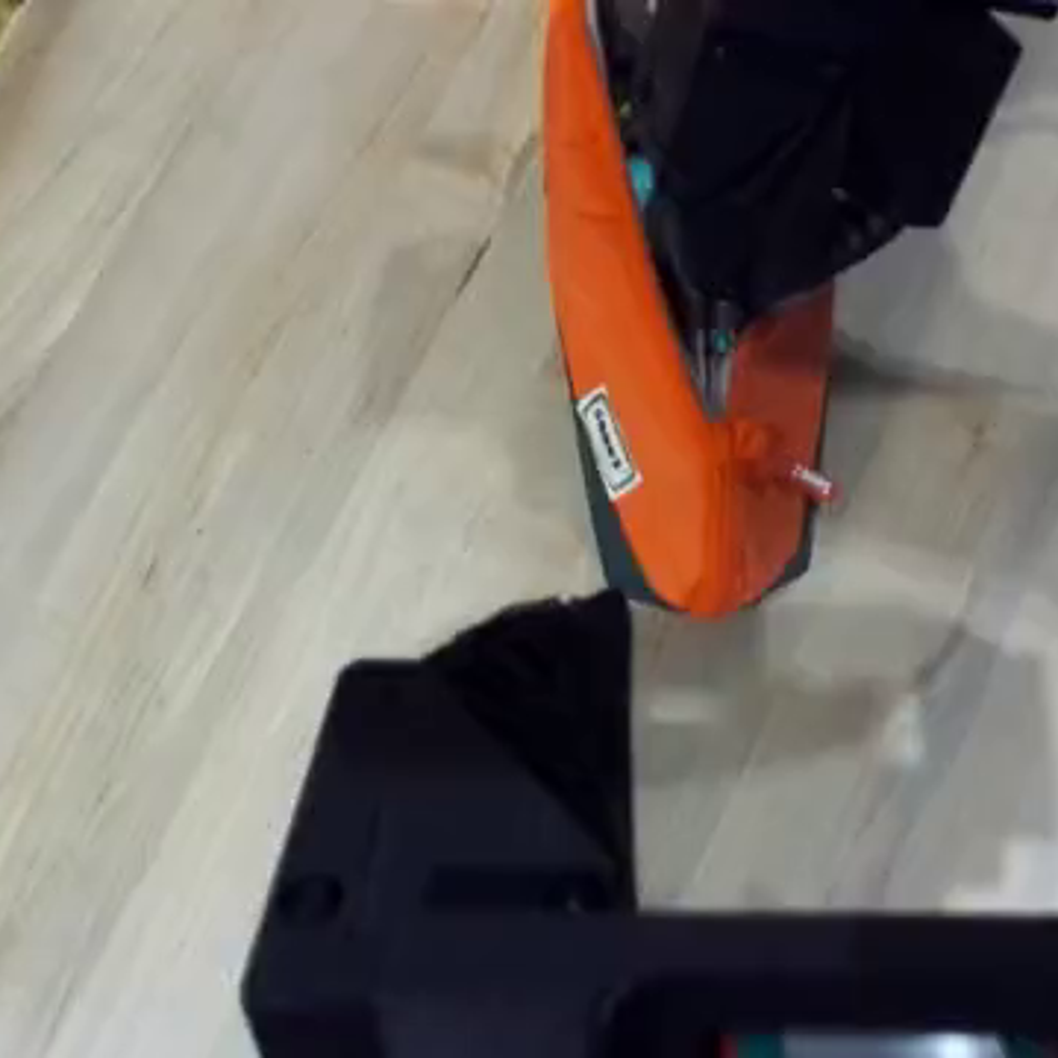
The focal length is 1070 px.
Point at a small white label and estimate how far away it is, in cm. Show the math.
Position in the image: (621, 474)
Edges: (588, 394), (626, 492)
Span in the image = sqrt((626 - 588)**2 + (492 - 394)**2) = 105 px
True span ~ 3.7 cm
Distance = focal length * true span / span in the image = 1070 * 3.7 / 105 = 37.7 cm
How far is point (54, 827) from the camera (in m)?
0.40
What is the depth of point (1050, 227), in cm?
43.1
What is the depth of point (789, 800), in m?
0.39
